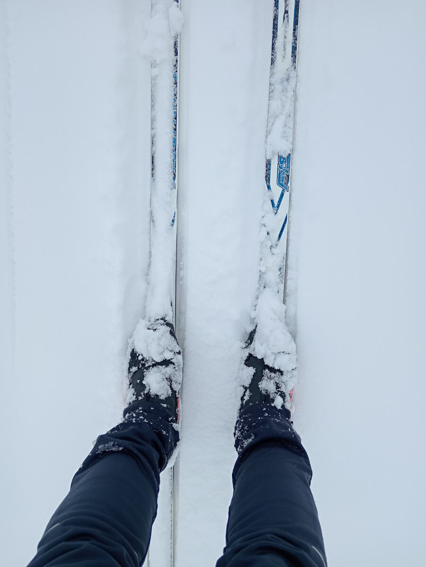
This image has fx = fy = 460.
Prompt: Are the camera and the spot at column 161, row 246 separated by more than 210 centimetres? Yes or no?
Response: No.

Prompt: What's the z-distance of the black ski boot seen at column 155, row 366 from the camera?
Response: 81.4 centimetres.

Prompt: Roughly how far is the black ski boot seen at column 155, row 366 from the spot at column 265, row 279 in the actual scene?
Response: 25.3 centimetres.

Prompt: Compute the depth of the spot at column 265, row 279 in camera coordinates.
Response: 83.3 centimetres.

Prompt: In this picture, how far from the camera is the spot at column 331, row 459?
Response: 85.8 centimetres.

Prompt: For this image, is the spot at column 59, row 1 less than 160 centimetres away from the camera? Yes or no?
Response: Yes.

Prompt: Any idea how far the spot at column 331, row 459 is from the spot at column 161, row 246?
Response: 50.8 centimetres.

